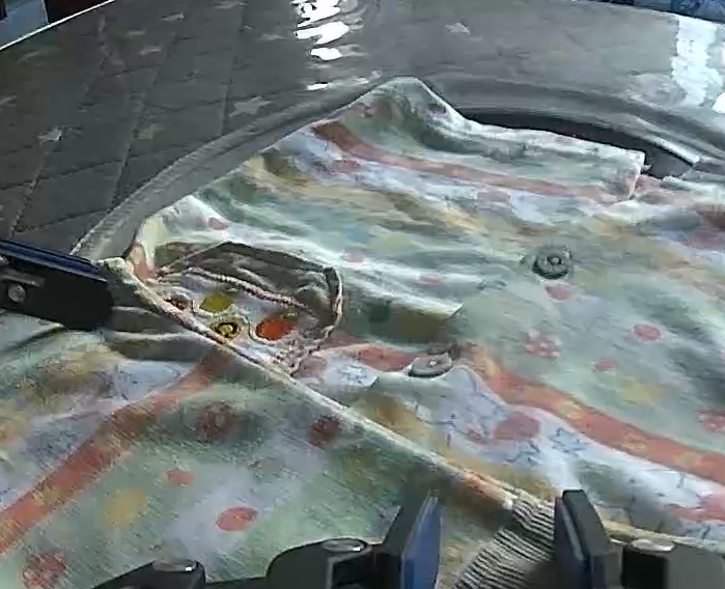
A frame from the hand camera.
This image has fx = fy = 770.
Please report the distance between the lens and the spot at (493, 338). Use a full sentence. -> By my estimate, the spot at (493, 338) is 0.242 m from the camera.
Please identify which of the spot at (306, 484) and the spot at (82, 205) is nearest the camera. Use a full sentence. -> The spot at (306, 484) and the spot at (82, 205) differ in depth, and the closer of them is the spot at (306, 484).
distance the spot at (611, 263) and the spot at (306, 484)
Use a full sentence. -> The distance of the spot at (611, 263) from the spot at (306, 484) is about 0.149 m.
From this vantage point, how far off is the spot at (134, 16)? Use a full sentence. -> The camera is separated from the spot at (134, 16) by 0.693 m.
